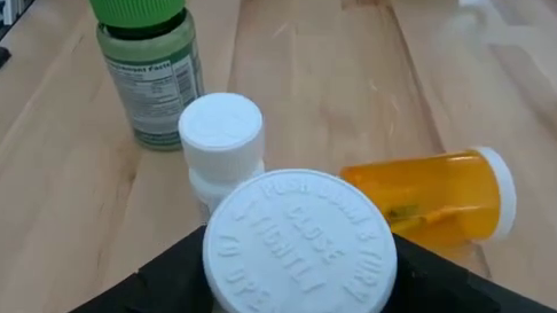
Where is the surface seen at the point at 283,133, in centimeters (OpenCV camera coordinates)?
(0.3, -1.4, 23.6)

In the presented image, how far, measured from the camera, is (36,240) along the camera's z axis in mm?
181

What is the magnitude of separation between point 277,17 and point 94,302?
307mm

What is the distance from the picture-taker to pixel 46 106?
24.9 centimetres

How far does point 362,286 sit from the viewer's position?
7.5 centimetres

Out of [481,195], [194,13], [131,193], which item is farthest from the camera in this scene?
[194,13]

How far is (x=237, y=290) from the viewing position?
0.236 ft

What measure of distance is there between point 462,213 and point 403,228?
0.03 metres

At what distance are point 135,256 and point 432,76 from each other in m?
0.23

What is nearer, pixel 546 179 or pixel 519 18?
pixel 546 179

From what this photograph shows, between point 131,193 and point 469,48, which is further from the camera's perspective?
point 469,48

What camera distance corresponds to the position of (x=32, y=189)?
20.2cm

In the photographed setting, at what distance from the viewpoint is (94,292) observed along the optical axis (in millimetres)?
164

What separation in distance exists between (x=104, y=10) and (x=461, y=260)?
202 mm

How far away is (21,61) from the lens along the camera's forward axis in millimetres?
282

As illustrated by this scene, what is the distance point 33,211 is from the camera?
0.630 feet

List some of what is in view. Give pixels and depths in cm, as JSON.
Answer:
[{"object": "smaller white-capped bottle", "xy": [222, 139], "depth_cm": 14.1}, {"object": "green-capped bottle", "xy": [143, 60], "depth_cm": 17.8}, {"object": "orange bottle", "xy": [429, 196], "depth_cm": 16.8}]

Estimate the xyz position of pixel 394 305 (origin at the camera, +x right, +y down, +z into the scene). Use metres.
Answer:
(0.027, 0.035, 0.086)
